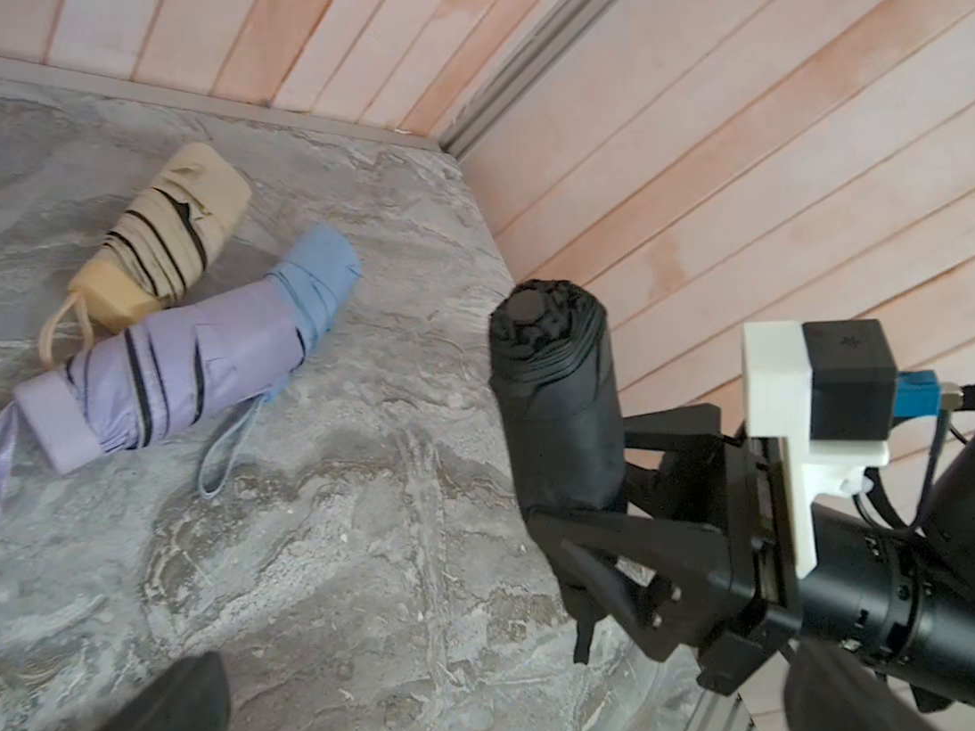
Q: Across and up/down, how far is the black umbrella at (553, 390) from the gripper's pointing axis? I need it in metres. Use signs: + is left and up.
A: [-0.017, -0.032]
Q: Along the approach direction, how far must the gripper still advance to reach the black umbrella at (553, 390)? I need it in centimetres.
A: 13.0
